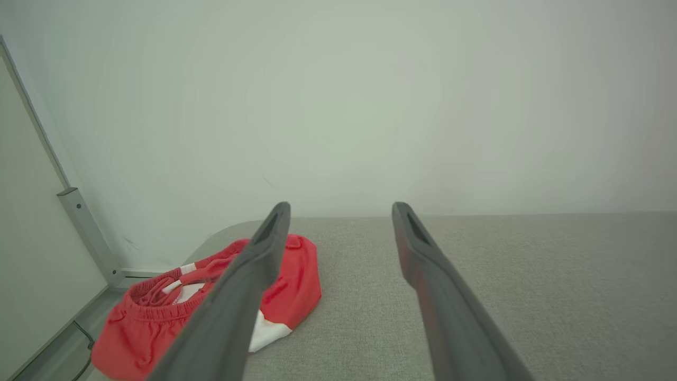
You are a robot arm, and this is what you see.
How far into the scene is pixel <487, 182>, counting from the camera? Answer in metres. No need to be exact. Format: JSON
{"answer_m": 0.57}
What's the distance from my viewpoint to pixel <118, 350>? Answer in metres. No need to be exact. Format: JSON
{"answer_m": 0.23}
Let me know whether pixel <375, 295> is farther from the camera than 0.4 m. Format: JSON
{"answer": false}
